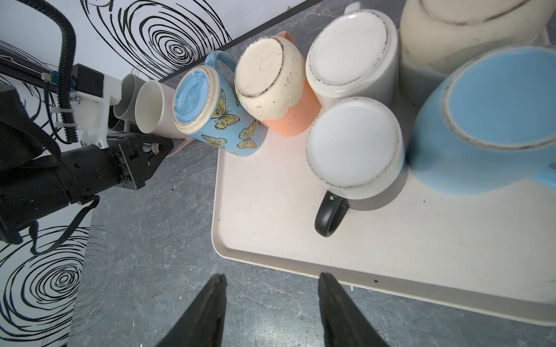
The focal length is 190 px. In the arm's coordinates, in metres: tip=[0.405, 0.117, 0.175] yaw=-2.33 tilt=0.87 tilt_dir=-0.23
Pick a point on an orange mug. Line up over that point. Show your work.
Orange mug: at (276, 95)
Going straight down, the gripper lands at: (339, 249)
Gap right in the picture ≈ -0.032 m
Gap up in the picture ≈ 0.150 m
Picture right, in the arm's axes = (cos(yaw), sin(yaw)) = (cos(-2.33), sin(-2.33)) = (-0.688, -0.725)
Picture up, in the arm's axes = (-sin(yaw), cos(yaw)) = (0.725, -0.688)
Move = gap right × picture right + gap up × picture up = -0.032 × (-0.688, -0.725) + 0.150 × (0.725, -0.688) = (0.131, -0.080) m
New position = tip + move = (0.405, 0.117) + (0.131, -0.080) = (0.536, 0.037) m
Length of the move = √(0.131² + (-0.080)²) = 0.153 m
Lined up before moving (within 0.02 m)? 0.153 ≥ 0.02, so no
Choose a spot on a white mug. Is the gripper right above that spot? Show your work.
White mug: at (352, 57)
Going straight down, the gripper lands at: (339, 249)
Gap right in the picture ≈ 0.043 m
Gap up in the picture ≈ 0.164 m
Picture right, in the arm's axes = (cos(yaw), sin(yaw)) = (cos(-2.33), sin(-2.33)) = (-0.688, -0.725)
Picture up, in the arm's axes = (-sin(yaw), cos(yaw)) = (0.725, -0.688)
Move = gap right × picture right + gap up × picture up = 0.043 × (-0.688, -0.725) + 0.164 × (0.725, -0.688) = (0.089, -0.144) m
New position = tip + move = (0.405, 0.117) + (0.089, -0.144) = (0.494, -0.027) m
Length of the move = √(0.089² + (-0.144)²) = 0.169 m
Lined up (within 0.02 m)? 0.169 ≥ 0.02, so no
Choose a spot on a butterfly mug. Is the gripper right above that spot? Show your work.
Butterfly mug: at (211, 116)
Going straight down, the gripper lands at: (339, 249)
Gap right in the picture ≈ -0.107 m
Gap up in the picture ≈ 0.140 m
Picture right, in the arm's axes = (cos(yaw), sin(yaw)) = (cos(-2.33), sin(-2.33)) = (-0.688, -0.725)
Picture up, in the arm's axes = (-sin(yaw), cos(yaw)) = (0.725, -0.688)
Move = gap right × picture right + gap up × picture up = -0.107 × (-0.688, -0.725) + 0.140 × (0.725, -0.688) = (0.175, -0.019) m
New position = tip + move = (0.405, 0.117) + (0.175, -0.019) = (0.580, 0.098) m
Length of the move = √(0.175² + (-0.019)²) = 0.176 m
Lined up (within 0.02 m)? 0.176 ≥ 0.02, so no
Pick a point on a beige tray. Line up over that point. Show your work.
Beige tray: at (466, 253)
Going straight down, the gripper lands at: (339, 249)
Gap right in the picture ≈ 0.110 m
Gap up in the picture ≈ 0.002 m
Picture right, in the arm's axes = (cos(yaw), sin(yaw)) = (cos(-2.33), sin(-2.33)) = (-0.688, -0.725)
Picture up, in the arm's axes = (-sin(yaw), cos(yaw)) = (0.725, -0.688)
Move = gap right × picture right + gap up × picture up = 0.110 × (-0.688, -0.725) + 0.002 × (0.725, -0.688) = (-0.074, -0.081) m
New position = tip + move = (0.405, 0.117) + (-0.074, -0.081) = (0.331, 0.036) m
Length of the move = √((-0.074)² + (-0.081)²) = 0.110 m
Lined up before moving (within 0.02 m)? 0.110 ≥ 0.02, so no
